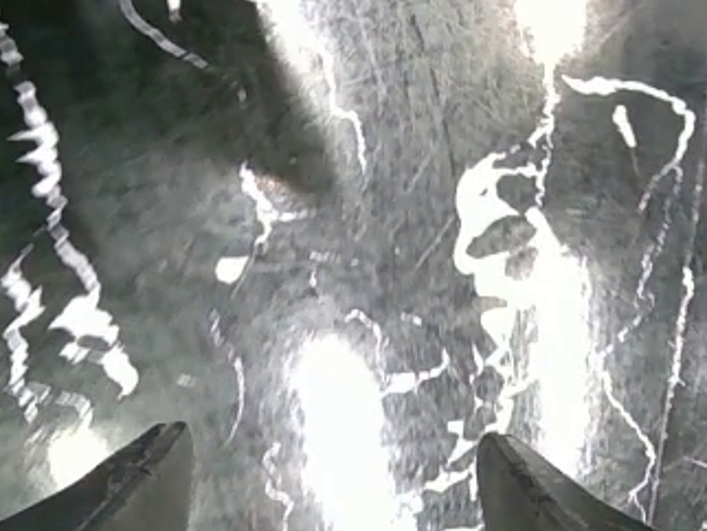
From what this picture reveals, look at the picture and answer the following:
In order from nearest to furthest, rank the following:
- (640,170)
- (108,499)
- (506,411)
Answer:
(108,499) → (640,170) → (506,411)

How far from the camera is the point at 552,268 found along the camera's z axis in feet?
0.677

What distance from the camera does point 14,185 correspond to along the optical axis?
0.153 metres

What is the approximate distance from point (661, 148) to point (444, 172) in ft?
0.177

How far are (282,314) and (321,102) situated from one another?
0.049m

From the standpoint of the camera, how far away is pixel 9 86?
14.4 centimetres

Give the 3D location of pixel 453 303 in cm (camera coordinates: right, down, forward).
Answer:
(2.4, 0.9, 20.2)

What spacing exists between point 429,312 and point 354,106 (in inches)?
2.22

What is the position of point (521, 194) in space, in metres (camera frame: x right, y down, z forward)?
(0.037, -0.015, 0.191)

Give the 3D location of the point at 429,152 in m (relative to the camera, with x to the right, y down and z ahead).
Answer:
(0.015, -0.023, 0.178)

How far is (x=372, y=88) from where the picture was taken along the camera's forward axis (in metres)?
0.166

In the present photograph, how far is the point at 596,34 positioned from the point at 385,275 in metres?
0.066

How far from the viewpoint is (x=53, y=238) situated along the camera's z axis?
161mm

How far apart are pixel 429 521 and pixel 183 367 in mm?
98

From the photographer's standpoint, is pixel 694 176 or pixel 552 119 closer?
pixel 552 119

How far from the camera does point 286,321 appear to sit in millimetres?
189

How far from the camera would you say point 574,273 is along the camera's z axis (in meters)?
0.210

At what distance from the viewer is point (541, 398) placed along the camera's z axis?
23.1 centimetres

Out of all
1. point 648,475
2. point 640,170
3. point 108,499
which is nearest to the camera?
point 108,499

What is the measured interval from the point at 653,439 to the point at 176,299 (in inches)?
6.27

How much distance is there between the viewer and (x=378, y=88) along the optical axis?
166 mm

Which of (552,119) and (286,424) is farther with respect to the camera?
(286,424)

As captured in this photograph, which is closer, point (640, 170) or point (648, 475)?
point (640, 170)
